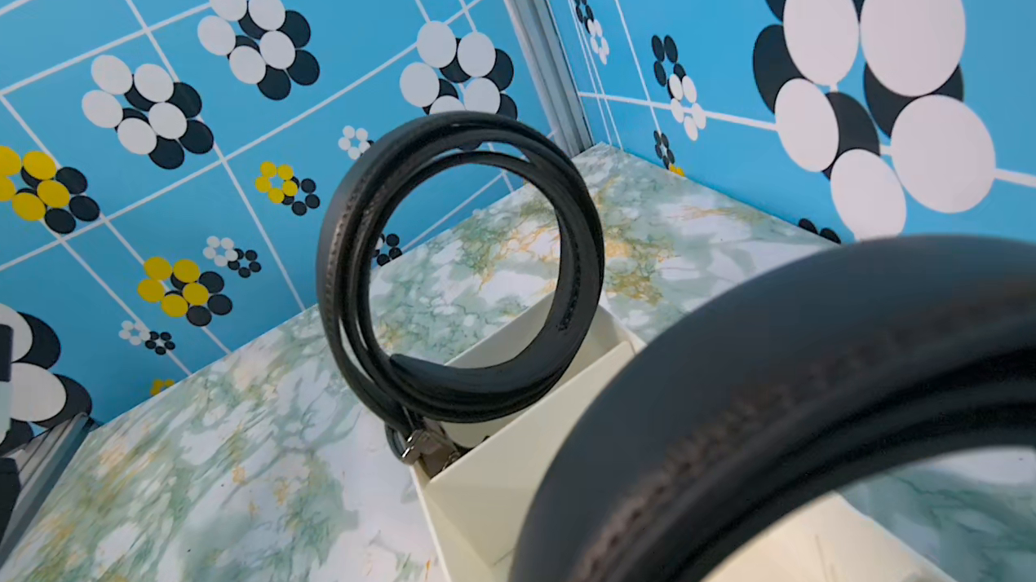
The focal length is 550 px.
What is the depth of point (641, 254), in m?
0.450
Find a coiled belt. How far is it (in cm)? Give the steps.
Location: (418, 394)
Edges: (329, 346), (588, 192)
Apparent size = √((588 - 329)² + (346 - 192)²) = 301 px
Physical size ≈ 13.5 cm
Depth = focal length × physical size / apparent size = 550 × 13.5 / 301 = 24.7 cm
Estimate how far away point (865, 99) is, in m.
0.302
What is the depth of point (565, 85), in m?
0.701
